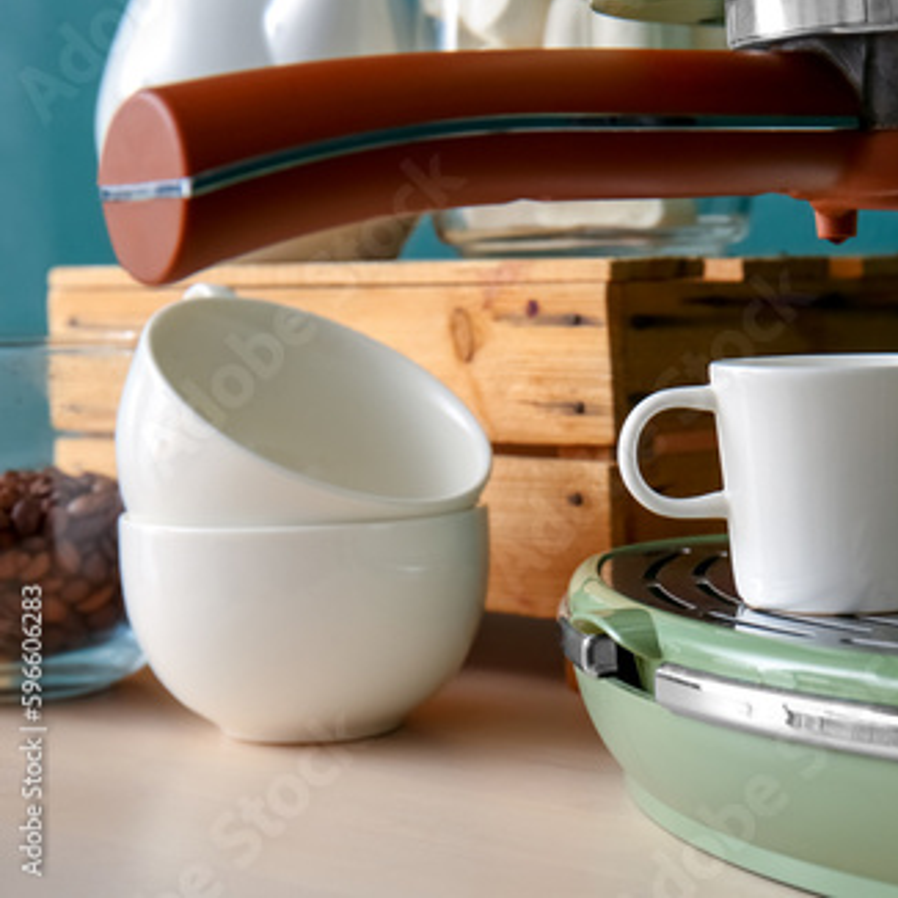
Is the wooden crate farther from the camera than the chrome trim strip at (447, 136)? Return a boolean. True
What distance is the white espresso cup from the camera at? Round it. I'd say 57 centimetres.
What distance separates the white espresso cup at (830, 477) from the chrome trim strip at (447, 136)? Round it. They're about 12 centimetres apart.
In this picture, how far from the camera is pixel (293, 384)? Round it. 72 centimetres or so.
